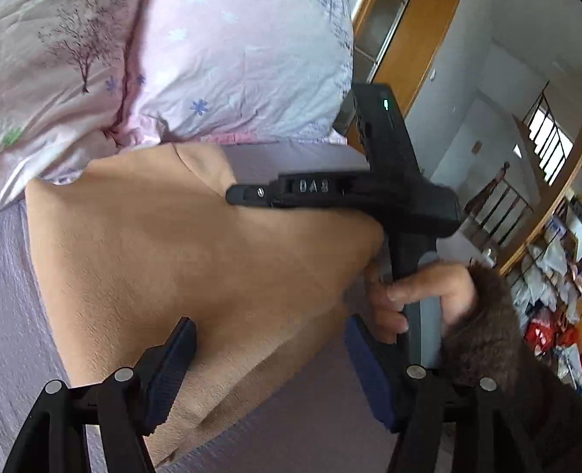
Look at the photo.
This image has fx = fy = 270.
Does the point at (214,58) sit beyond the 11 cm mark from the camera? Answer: Yes.
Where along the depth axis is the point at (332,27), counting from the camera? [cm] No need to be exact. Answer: 36 cm.
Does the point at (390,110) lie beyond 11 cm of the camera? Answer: Yes.
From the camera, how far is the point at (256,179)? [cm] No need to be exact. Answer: 35 cm.
